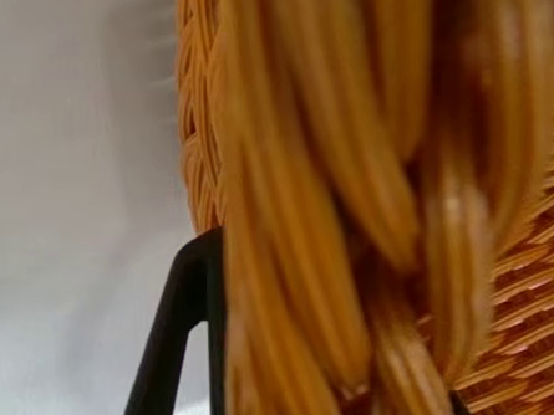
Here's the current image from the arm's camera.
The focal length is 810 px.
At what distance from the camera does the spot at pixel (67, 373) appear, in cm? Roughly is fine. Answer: 19
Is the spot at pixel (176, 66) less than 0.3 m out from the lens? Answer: yes
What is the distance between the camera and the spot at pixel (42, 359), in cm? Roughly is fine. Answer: 18
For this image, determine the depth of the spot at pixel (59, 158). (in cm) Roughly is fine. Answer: 16
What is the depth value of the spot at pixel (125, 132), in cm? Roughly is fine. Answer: 16
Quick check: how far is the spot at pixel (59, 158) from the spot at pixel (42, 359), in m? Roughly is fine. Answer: 0.06
